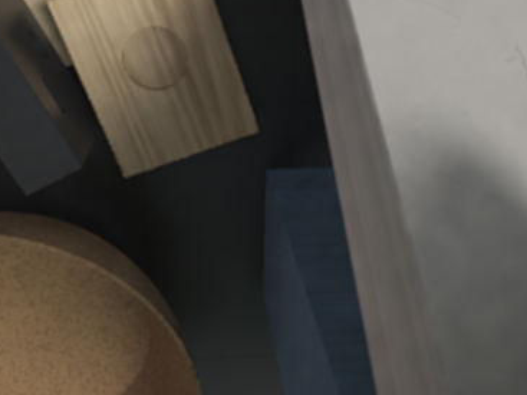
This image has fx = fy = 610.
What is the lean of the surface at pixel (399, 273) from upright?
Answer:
0°
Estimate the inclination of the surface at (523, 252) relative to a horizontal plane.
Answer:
57°
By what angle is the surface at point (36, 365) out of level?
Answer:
0°
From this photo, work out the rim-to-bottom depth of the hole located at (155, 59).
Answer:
0.004 m
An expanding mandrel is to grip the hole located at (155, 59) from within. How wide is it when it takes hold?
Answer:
0.022 m
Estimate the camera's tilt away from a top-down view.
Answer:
25°
